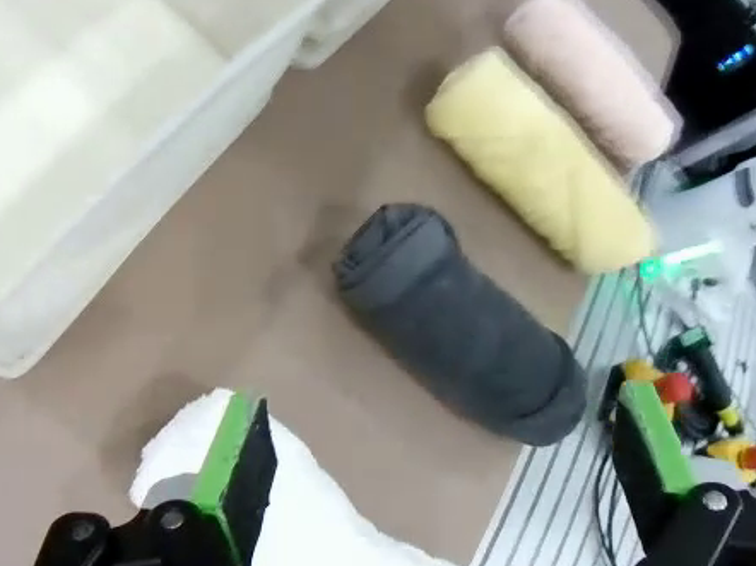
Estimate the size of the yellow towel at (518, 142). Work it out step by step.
True span ≈ 22.5 cm
Endpoints: (450, 74), (636, 261)
Apparent span = √((636 − 450)² + (261 − 74)²) = 264 px
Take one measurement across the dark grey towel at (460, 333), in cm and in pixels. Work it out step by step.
True span ≈ 8.0 cm
Endpoints: (418, 376), (502, 291)
Apparent span = √((502 − 418)² + (376 − 291)²) = 120 px
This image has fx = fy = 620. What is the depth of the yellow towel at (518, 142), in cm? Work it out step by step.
Distance = focal length × true span ÷ apparent span = 620 × 22.5 ÷ 264 = 52.8 cm
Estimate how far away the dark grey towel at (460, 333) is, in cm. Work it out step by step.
Distance = focal length × true span ÷ apparent span = 620 × 8.0 ÷ 120 = 41.3 cm
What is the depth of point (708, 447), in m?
0.789
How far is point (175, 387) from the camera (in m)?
0.338
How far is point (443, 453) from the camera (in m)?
0.421
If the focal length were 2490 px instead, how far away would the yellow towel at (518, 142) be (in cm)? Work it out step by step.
Distance = focal length × true span ÷ apparent span = 2490 × 22.5 ÷ 264 = 212.2 cm
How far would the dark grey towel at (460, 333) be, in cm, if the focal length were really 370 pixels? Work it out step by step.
Distance = focal length × true span ÷ apparent span = 370 × 8.0 ÷ 120 = 24.7 cm
